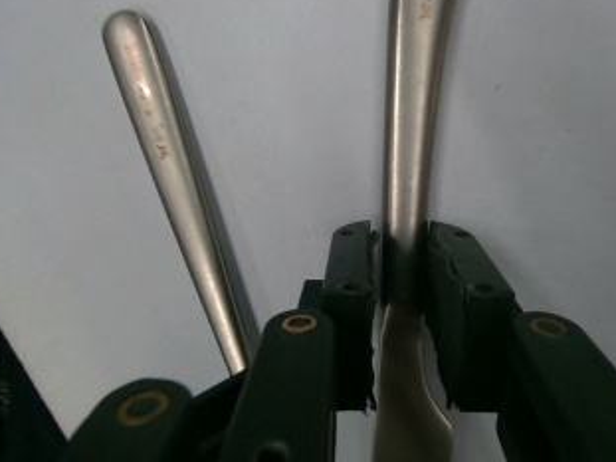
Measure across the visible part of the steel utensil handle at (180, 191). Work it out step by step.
Physical size: about 1.1 cm
Edge pixels: (160, 198), (200, 185)
Apparent size = sqrt((200 - 160)^2 + (198 - 185)^2) = 42 px
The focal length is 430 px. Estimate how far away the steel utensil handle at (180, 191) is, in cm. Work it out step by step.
Depth = focal length * physical size / apparent size = 430 * 1.1 / 42 = 11.3 cm
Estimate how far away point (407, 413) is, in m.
0.091
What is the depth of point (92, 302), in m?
0.116
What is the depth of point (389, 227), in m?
0.090
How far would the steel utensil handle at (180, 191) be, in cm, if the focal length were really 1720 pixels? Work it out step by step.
Depth = focal length * physical size / apparent size = 1720 * 1.1 / 42 = 45.0 cm
